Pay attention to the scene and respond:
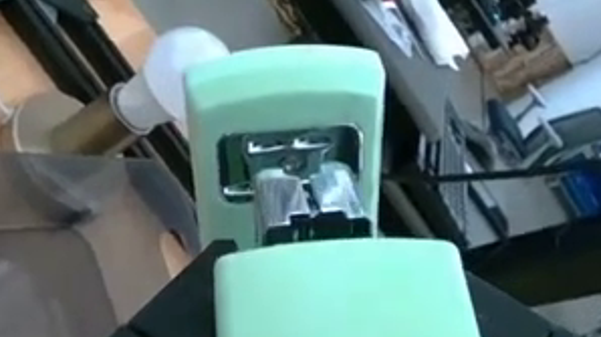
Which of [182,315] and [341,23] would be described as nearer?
[182,315]

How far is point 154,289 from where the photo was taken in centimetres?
42.5

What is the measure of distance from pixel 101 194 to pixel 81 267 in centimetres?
5.2

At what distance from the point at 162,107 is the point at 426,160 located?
48.9 centimetres

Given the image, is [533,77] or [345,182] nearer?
[345,182]

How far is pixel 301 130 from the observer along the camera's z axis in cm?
11.2

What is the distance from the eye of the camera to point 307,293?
76mm

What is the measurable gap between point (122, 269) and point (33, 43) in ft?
0.609

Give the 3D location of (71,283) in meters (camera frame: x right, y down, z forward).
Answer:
(-0.149, 0.075, 0.417)

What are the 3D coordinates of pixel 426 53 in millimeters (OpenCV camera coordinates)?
(182, -169, 966)

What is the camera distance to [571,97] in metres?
4.655

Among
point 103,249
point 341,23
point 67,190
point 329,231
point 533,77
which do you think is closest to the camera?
point 329,231

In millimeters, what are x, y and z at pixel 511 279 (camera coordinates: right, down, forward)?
(143, 75, 459)

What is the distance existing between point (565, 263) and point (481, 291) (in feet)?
1.252

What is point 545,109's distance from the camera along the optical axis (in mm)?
4612

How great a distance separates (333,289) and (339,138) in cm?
4.1

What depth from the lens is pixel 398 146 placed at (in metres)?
0.836

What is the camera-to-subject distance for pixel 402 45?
33.71 inches

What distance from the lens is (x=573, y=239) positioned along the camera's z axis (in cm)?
44.0

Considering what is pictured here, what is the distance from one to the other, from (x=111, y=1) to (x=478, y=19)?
320.1 cm

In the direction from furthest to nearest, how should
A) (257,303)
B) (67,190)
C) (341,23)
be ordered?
(341,23)
(67,190)
(257,303)

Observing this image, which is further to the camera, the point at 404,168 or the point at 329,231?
the point at 404,168

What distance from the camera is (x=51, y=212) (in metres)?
0.417
